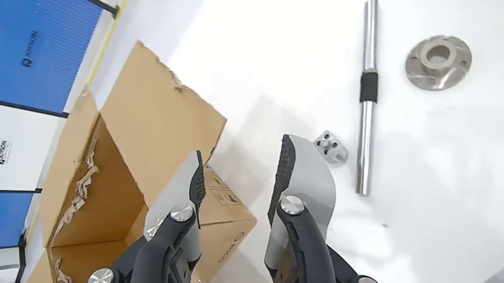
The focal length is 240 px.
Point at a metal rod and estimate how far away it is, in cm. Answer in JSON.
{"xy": [367, 59], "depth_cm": 26.1}
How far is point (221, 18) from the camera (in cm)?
45.2
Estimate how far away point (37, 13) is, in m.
2.14
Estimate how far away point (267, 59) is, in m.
0.37
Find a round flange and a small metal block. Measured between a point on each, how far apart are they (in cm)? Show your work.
Round flange: pixel (438, 63), depth ≈ 21.0 cm
Small metal block: pixel (330, 148), depth ≈ 28.6 cm
Offset in the image plane ≈ 11.4 cm
Depth offset = 28.6 − 21.0 = 7.6 cm
Distance = √(offset in the image plane² + depth offset²) = √(11.4² + 7.6²) = 13.7 cm
